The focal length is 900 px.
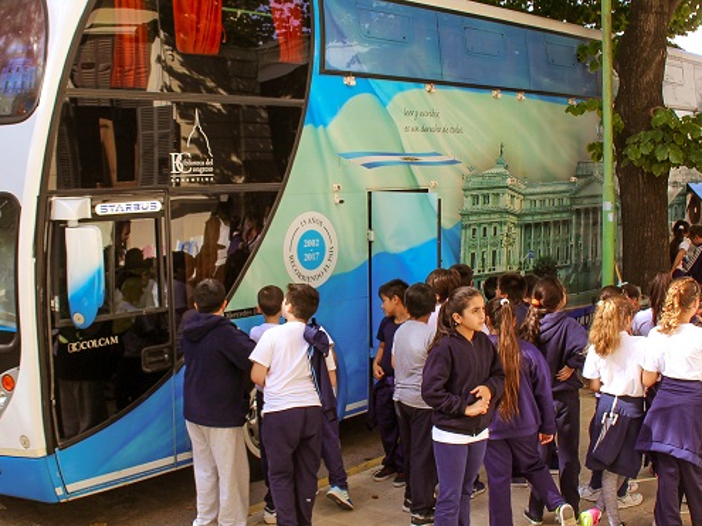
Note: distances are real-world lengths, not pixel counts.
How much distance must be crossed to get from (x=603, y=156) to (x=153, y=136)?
20.4 ft

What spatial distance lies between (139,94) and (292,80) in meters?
1.50

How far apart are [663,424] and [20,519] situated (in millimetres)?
4682

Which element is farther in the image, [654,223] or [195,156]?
[654,223]

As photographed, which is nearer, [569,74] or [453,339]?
[453,339]

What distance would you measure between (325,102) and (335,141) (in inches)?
13.1

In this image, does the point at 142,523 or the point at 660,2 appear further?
the point at 660,2

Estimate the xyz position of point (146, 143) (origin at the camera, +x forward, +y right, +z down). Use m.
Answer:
(6.22, -1.42, -0.83)

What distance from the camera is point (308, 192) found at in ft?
24.2

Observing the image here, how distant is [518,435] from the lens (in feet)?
17.8

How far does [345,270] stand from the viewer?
25.5ft

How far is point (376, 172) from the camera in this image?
798 centimetres

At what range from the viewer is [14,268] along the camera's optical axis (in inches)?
225

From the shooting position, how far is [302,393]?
5.62 m

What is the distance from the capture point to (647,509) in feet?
21.4

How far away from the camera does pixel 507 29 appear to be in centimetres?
969

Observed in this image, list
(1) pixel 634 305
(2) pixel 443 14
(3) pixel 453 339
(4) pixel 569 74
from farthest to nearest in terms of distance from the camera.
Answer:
(4) pixel 569 74
(2) pixel 443 14
(1) pixel 634 305
(3) pixel 453 339

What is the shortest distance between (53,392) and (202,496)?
3.99 feet

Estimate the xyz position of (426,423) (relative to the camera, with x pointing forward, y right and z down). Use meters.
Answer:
(6.07, 0.50, 1.07)

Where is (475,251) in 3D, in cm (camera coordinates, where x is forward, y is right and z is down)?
(916, 126, -12)

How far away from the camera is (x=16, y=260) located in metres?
5.70

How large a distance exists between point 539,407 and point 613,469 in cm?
61

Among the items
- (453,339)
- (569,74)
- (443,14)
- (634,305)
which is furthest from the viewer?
(569,74)
